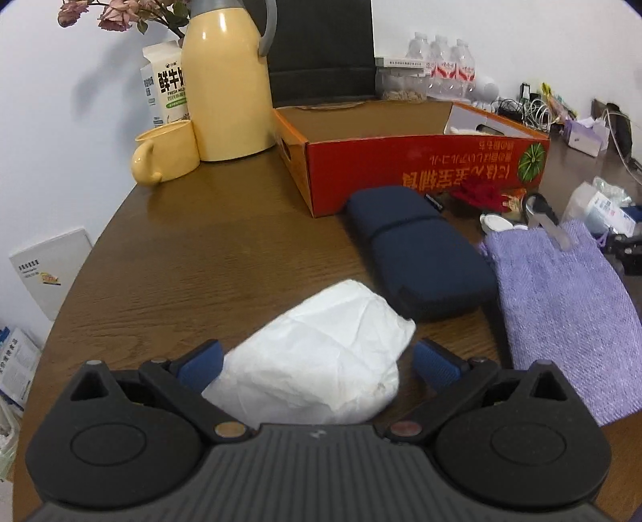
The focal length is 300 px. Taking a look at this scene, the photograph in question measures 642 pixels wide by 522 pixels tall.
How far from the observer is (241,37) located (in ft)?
1.073

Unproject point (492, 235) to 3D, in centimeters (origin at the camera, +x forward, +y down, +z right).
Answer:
(17.9, -2.2, 11.7)

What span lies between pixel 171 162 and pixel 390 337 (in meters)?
0.398

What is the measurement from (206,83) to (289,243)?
30.6cm

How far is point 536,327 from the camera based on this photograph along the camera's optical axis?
13.3cm

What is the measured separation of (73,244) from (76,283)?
0.681 m

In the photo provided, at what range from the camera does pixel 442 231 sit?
0.193 metres

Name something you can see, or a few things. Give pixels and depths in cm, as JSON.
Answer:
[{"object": "white cloth", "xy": [321, 361], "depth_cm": 14.4}]

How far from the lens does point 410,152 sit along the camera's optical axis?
24.7 cm

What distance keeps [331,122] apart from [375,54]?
0.344 meters

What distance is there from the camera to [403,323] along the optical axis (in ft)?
0.523

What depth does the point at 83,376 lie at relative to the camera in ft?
0.222

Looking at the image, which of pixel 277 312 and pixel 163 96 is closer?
pixel 277 312

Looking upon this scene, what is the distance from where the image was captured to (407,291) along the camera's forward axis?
16.1cm

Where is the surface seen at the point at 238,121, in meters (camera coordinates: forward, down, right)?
(0.399, -0.219, -0.120)

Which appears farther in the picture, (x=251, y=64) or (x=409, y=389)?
(x=251, y=64)

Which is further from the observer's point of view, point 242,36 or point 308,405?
point 242,36

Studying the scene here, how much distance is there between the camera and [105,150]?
0.569m
